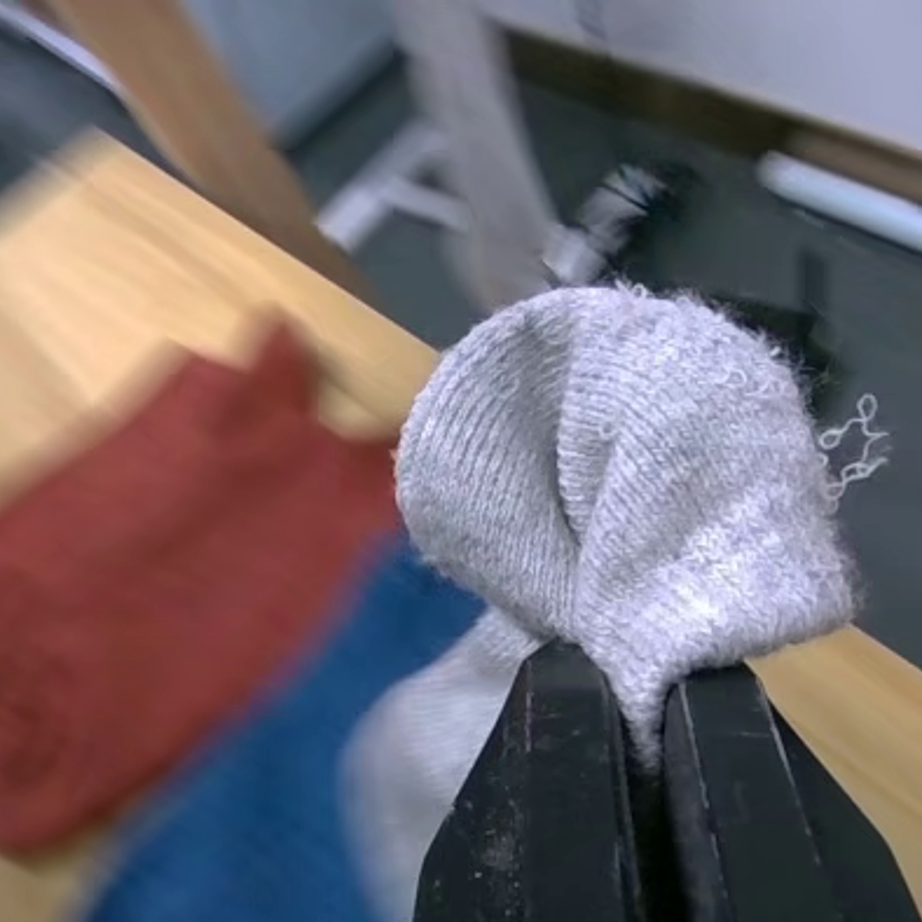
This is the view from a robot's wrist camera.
**the light grey sock at (614, 473) how wide**
About 44 mm.

**If I'm looking through this camera, how far away is the light grey sock at (614, 473)?**
Somewhere near 89 mm.

